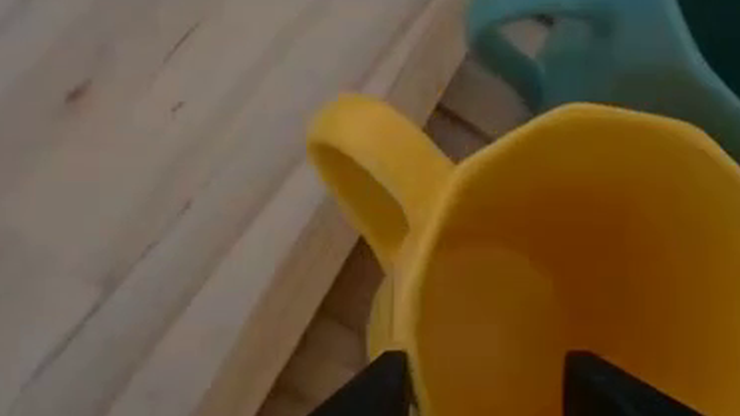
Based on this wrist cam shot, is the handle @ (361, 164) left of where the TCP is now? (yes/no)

yes

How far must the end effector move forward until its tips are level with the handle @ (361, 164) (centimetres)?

3.8 cm

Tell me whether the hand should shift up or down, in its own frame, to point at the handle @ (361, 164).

up

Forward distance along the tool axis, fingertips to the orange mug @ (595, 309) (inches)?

2.8 in

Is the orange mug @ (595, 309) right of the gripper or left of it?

right

